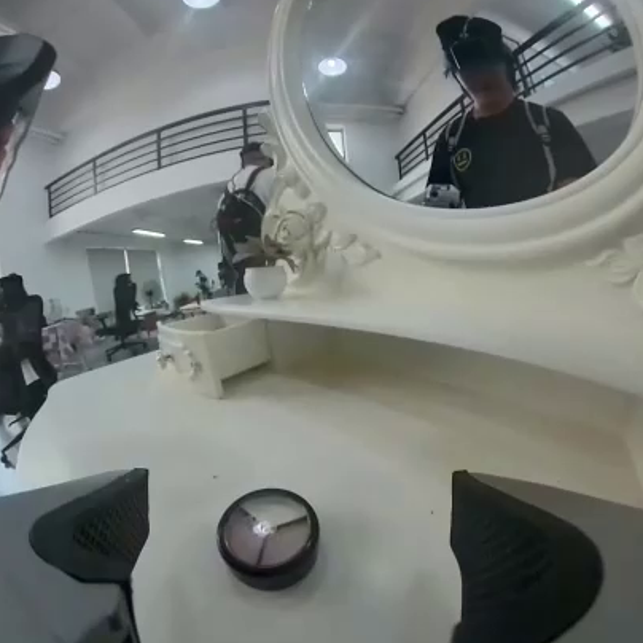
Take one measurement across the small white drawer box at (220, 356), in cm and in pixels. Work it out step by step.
Real size ≈ 13.7 cm
Endpoints: (159, 356), (269, 356)
Size in pixels = 269 - 159 = 110 px
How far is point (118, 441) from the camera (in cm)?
17.7
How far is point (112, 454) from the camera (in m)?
0.161
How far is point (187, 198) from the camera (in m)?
3.002
